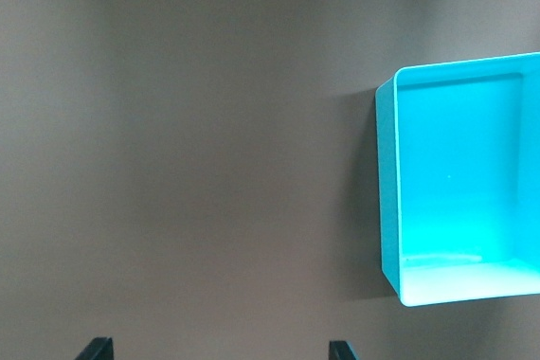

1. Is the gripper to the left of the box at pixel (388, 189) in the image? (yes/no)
yes
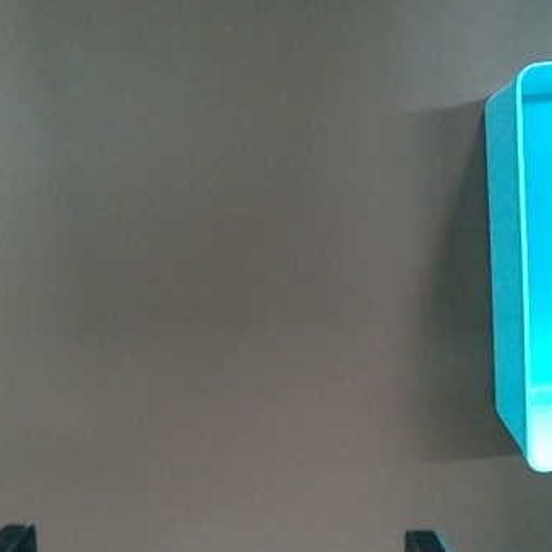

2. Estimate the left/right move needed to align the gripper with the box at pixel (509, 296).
right by 22cm
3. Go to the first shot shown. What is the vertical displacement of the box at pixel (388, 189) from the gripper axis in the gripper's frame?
up by 5cm
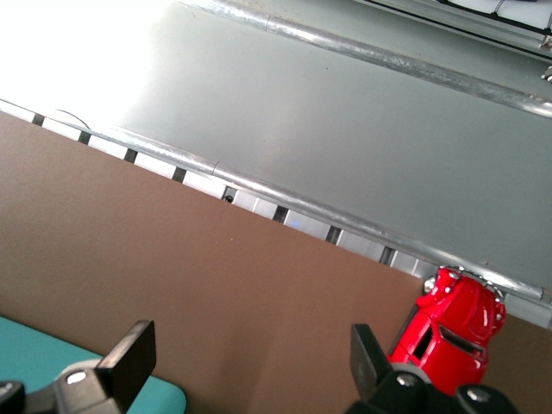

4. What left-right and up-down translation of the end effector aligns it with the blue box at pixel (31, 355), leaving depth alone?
left by 15cm; down by 4cm
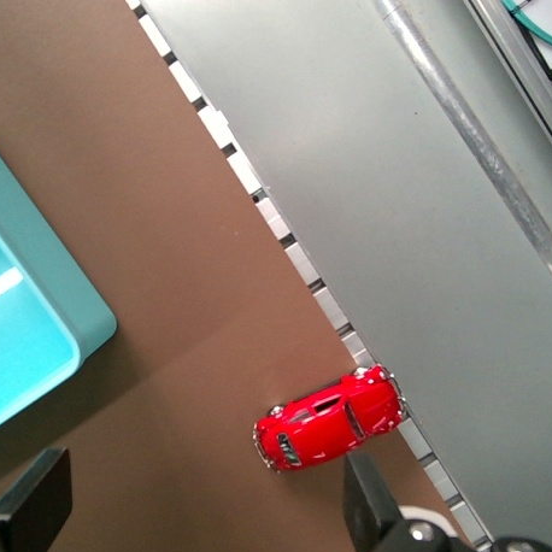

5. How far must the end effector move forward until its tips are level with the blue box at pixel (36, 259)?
13cm
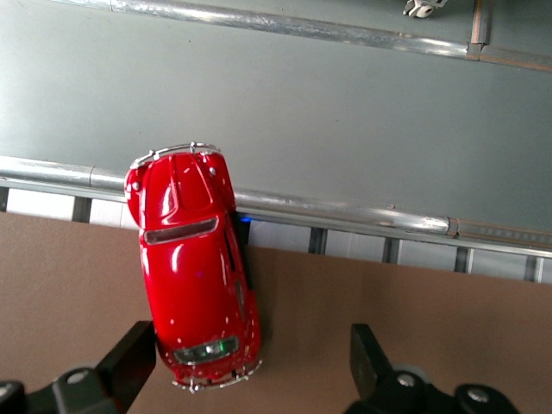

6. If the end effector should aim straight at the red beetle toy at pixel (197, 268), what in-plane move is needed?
left by 2cm; up by 4cm
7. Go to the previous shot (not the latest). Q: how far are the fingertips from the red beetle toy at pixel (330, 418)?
17cm
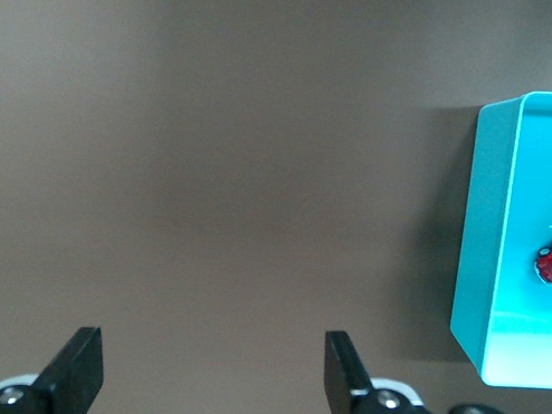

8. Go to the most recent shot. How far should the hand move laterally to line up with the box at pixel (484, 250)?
right by 29cm
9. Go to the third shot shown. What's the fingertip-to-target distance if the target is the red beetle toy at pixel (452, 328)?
12cm
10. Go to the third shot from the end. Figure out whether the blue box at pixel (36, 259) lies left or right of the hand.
left
